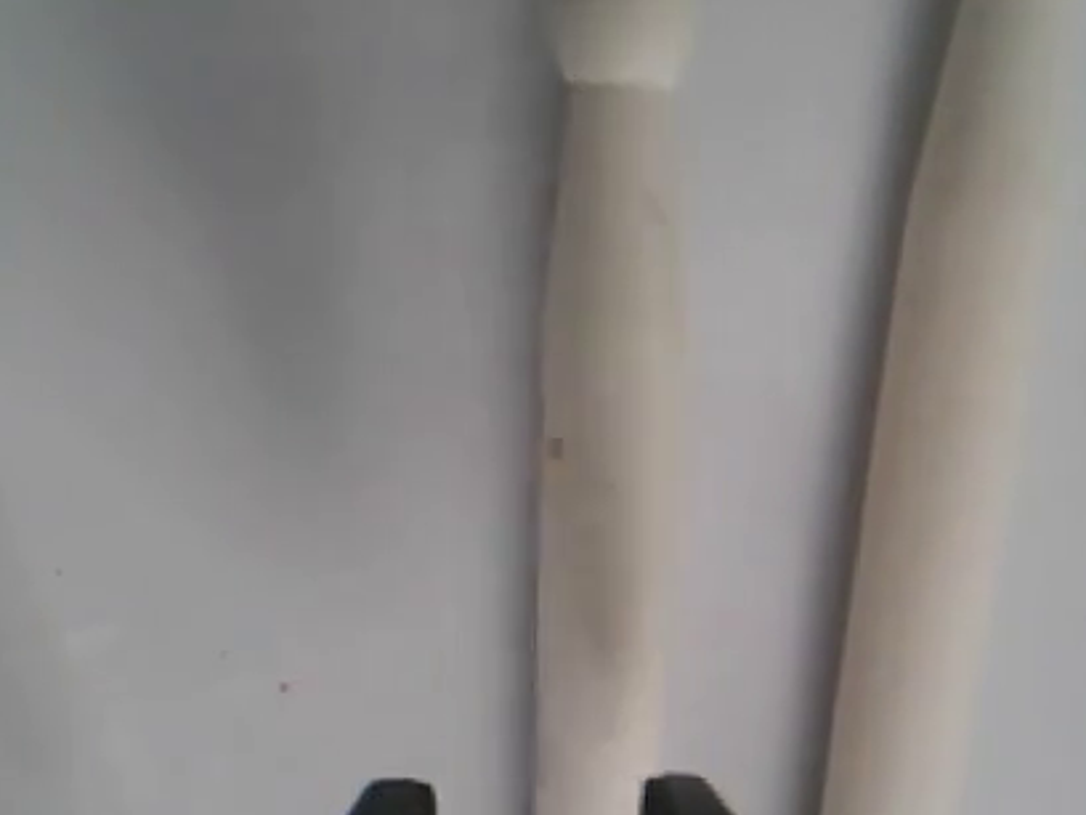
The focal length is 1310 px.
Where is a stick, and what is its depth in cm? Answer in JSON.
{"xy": [983, 195], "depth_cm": 14.0}
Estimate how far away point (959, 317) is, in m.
0.14
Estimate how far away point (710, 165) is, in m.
0.14
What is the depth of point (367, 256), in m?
0.13
